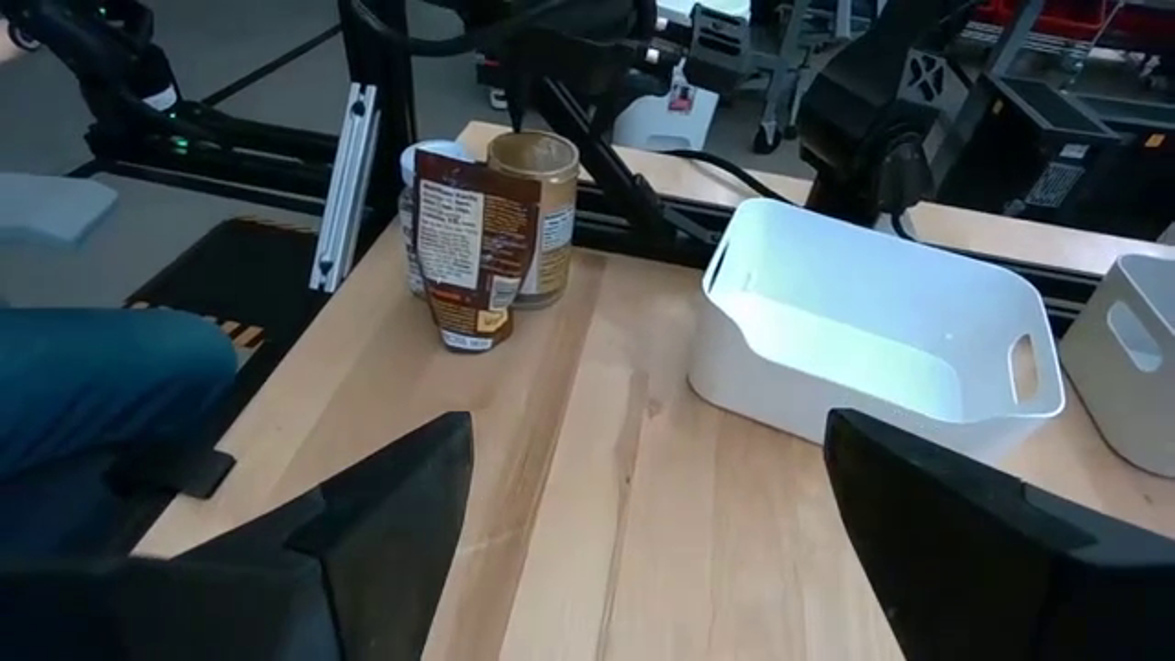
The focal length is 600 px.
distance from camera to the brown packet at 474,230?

About 35.4 cm

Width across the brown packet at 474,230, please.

About 7.4 cm

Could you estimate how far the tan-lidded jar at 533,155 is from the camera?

About 37.5 cm

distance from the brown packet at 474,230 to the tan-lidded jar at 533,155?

About 6.5 cm

